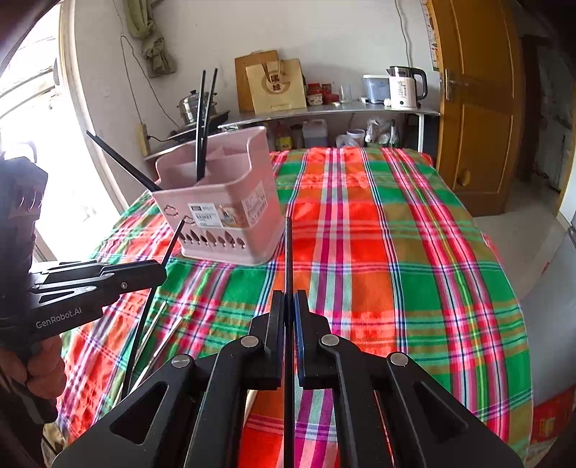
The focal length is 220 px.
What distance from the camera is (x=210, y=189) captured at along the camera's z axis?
0.673ft

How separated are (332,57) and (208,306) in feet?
5.135

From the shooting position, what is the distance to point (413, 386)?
0.053 metres

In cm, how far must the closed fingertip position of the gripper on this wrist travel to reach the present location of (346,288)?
10.4

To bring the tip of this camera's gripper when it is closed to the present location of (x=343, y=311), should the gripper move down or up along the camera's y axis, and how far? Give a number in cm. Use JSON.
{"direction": "down", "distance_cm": 2.9}

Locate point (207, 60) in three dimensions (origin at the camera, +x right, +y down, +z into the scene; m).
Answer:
(-0.580, -1.329, 1.140)

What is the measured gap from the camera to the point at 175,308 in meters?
0.232

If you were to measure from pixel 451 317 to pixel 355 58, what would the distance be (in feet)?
5.121

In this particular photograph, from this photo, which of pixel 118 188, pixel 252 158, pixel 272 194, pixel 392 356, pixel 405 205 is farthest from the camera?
pixel 118 188

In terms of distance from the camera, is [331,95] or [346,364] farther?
[331,95]

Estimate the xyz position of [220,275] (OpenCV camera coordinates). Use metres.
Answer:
(-0.079, 0.041, 0.258)

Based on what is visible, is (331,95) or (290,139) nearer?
(331,95)

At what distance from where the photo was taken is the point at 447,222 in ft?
0.822

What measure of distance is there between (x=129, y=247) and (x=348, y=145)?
1347 millimetres

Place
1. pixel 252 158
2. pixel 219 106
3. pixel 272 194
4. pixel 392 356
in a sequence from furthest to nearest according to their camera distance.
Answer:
pixel 219 106, pixel 272 194, pixel 252 158, pixel 392 356

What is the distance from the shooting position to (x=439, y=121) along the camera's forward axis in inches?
33.57

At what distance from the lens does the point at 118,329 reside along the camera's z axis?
0.214 metres

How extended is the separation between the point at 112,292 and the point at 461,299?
0.967ft

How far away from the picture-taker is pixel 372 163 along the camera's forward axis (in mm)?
425

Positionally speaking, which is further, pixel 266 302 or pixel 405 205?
pixel 405 205

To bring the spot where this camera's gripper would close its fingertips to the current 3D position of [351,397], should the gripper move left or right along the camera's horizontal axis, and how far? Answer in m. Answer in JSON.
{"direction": "right", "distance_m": 0.018}

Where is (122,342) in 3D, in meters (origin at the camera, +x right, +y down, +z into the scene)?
(-0.205, 0.126, 0.200)

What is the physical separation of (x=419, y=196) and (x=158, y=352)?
0.423 meters

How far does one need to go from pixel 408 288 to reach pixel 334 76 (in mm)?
1493

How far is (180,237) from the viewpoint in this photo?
286mm

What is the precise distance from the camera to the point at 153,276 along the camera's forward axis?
14.4 centimetres

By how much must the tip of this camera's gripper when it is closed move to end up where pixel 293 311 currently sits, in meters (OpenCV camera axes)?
(0.002, -0.001, -0.021)
